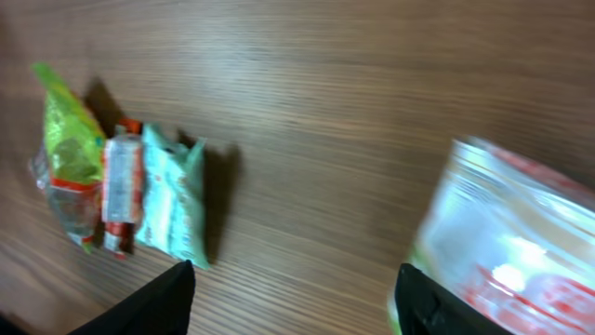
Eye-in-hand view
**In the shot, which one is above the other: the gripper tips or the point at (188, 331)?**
The gripper tips appear above the point at (188, 331) in the shot.

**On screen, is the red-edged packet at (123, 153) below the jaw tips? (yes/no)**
No.

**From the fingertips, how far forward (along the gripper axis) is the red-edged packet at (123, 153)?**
164 millimeters in the pointing direction.

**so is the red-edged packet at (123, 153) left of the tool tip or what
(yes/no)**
yes

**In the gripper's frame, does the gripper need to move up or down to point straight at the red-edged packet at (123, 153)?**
It's down in the gripper's frame.

